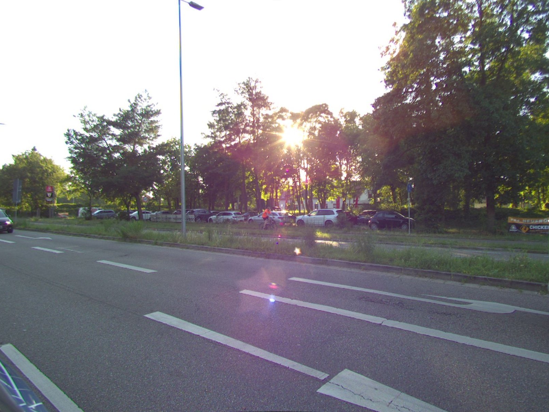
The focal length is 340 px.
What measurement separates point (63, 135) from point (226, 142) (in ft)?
66.8

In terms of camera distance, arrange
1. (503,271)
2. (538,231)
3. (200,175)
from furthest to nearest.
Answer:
(200,175) > (538,231) > (503,271)

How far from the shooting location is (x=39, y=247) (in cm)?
1436

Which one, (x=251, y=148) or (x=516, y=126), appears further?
(x=251, y=148)

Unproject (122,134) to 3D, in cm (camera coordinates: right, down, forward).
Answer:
(-1755, -800, 3977)

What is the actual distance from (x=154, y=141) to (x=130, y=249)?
36844 mm

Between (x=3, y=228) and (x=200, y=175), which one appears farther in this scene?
(x=200, y=175)

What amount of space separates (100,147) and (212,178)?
64.4 feet

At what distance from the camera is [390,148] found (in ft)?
86.0

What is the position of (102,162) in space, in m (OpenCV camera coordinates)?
(-18.41, -4.49, 36.80)

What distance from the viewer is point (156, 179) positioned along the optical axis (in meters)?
38.3

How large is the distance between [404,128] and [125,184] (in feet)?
100

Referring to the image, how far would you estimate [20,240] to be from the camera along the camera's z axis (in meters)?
17.6

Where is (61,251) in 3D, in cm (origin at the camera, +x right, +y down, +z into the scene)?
(-761, 160, 1235)

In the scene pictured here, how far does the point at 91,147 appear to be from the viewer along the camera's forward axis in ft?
122

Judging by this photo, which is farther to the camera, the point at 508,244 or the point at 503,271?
the point at 508,244

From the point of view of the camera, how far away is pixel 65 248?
44.7 feet

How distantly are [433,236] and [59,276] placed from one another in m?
19.4

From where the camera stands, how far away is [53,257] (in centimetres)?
1077

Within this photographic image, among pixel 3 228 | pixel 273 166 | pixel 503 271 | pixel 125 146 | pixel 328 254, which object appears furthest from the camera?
pixel 273 166

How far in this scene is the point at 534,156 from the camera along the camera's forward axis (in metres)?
19.8

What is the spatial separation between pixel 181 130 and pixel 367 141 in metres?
31.0

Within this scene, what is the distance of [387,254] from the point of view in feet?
28.1
